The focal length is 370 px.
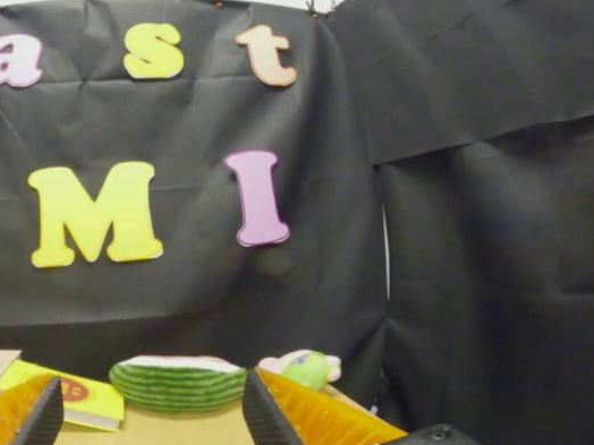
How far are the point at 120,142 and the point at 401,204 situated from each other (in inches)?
35.95

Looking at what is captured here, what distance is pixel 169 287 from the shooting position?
969 millimetres

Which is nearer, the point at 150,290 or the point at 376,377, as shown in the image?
the point at 150,290

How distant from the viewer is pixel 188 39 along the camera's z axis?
1.105 m

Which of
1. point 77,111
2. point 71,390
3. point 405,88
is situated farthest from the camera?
point 405,88

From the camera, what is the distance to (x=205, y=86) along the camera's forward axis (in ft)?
3.626

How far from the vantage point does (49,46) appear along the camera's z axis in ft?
2.918

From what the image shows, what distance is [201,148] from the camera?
1072 mm

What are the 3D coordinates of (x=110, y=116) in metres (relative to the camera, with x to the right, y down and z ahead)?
(-0.525, -0.375, 0.960)

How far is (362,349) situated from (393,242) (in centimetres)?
42.7

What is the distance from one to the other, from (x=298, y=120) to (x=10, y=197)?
933mm

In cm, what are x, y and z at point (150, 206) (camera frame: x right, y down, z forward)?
(-40.7, -5.3, 98.1)

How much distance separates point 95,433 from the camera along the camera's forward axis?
512mm

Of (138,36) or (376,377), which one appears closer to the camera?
(138,36)

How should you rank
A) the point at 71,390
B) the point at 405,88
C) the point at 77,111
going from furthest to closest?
1. the point at 405,88
2. the point at 77,111
3. the point at 71,390

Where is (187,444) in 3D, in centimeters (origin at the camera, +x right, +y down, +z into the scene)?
(-15.0, 44.5, 52.4)

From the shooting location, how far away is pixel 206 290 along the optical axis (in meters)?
1.014

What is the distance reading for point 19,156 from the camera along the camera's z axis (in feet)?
2.701

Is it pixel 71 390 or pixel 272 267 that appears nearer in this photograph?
pixel 71 390

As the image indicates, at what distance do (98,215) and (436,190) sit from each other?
1.002 meters

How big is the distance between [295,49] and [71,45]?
0.792 metres

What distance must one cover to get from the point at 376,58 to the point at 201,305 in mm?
1120

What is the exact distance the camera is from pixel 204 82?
1.107m
